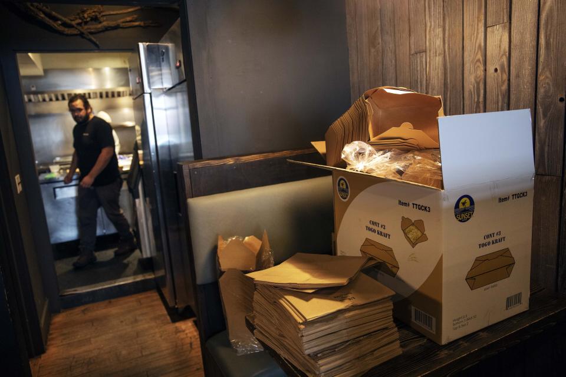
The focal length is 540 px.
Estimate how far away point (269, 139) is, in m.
2.856
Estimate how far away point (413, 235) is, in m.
1.957
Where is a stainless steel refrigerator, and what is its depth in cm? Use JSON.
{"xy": [165, 154], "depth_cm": 352.8}
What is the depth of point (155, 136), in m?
3.484
